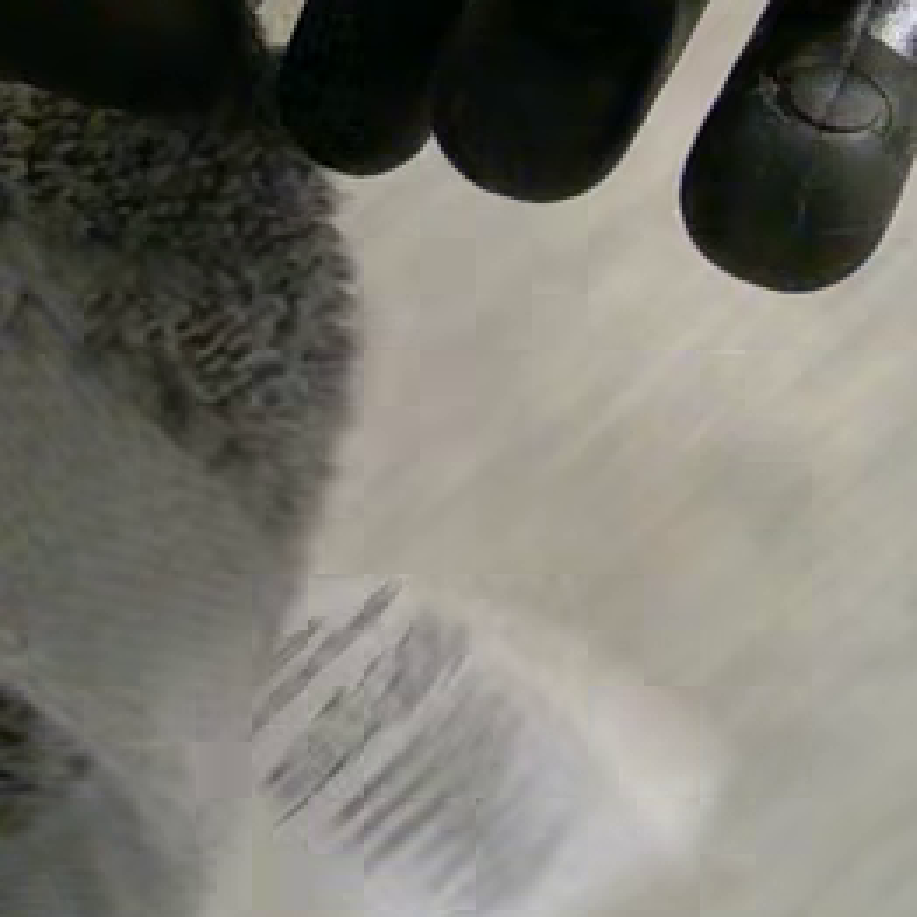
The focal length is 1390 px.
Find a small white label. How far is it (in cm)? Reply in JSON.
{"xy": [470, 785], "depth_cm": 49.4}
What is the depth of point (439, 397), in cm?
53.8
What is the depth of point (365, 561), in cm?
51.6
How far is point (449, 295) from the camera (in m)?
0.55
